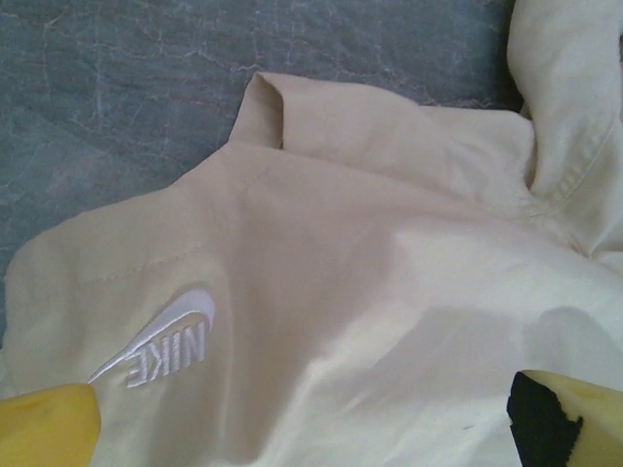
- depth of the white Nike logo at column 162, row 339: 151mm
- additional distance the spot at pixel column 389, row 127 beyond the spot at pixel column 422, row 401: 36mm
- distance from camera to the spot at pixel column 108, row 43: 170mm
- extra camera distance the spot at pixel column 395, row 108 compared to the spot at pixel column 148, row 458: 70mm
- range to the spot at pixel column 565, row 195: 231mm
